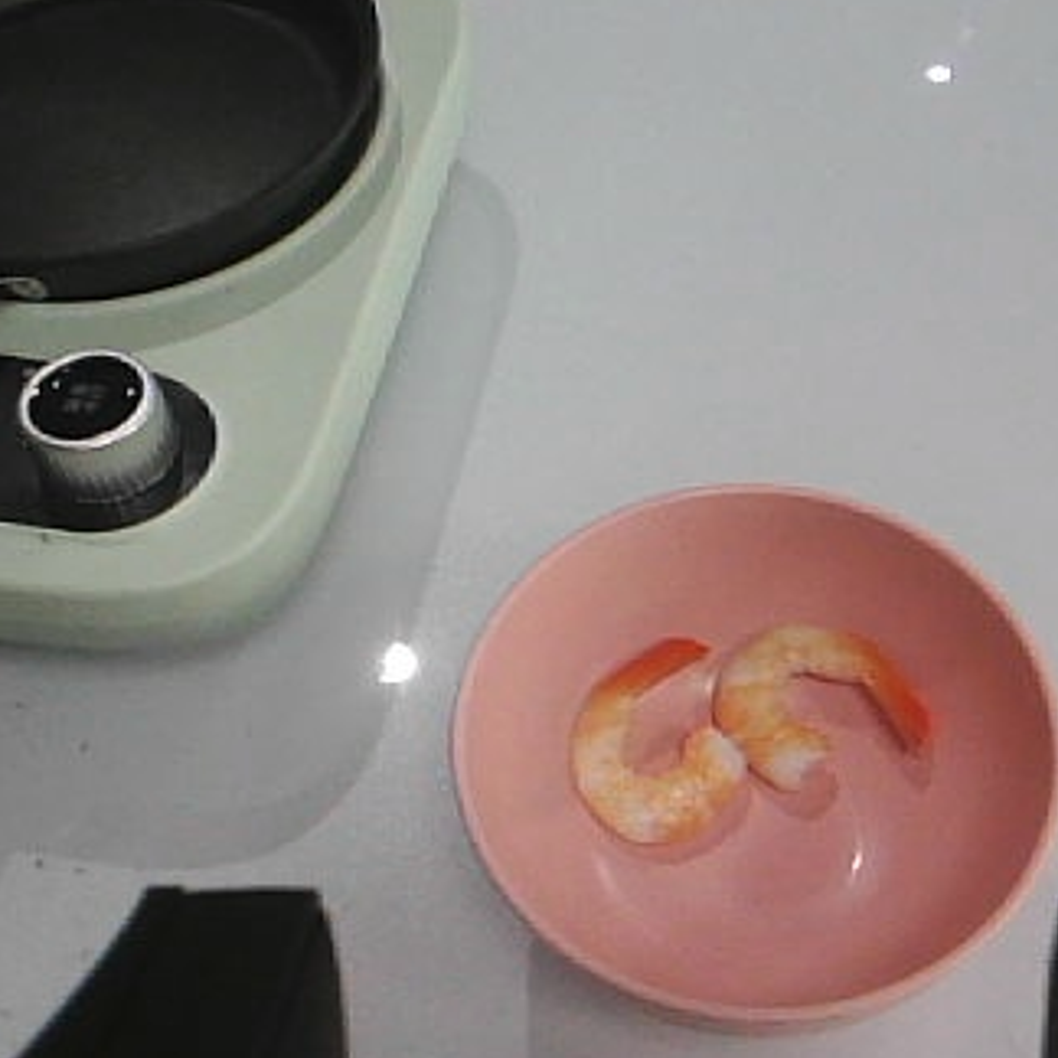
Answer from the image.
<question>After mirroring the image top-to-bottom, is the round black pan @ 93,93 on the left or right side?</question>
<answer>left</answer>
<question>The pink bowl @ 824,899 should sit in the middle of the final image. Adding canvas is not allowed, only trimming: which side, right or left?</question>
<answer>left</answer>
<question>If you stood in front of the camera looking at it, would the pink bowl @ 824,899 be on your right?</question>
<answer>no</answer>
